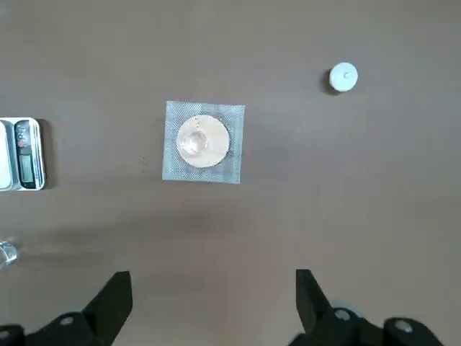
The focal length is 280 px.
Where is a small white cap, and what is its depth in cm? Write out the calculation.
Location: (343, 77)
Endpoints: (332, 87), (354, 66)
Apparent size = √((354 - 332)² + (87 - 66)²) = 30 px
Actual size ≈ 5.4 cm
Depth = focal length · actual size / apparent size = 280 · 5.4 / 30 = 50.4 cm
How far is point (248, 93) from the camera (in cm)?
55.6
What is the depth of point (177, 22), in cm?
54.5
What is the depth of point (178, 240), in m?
0.60
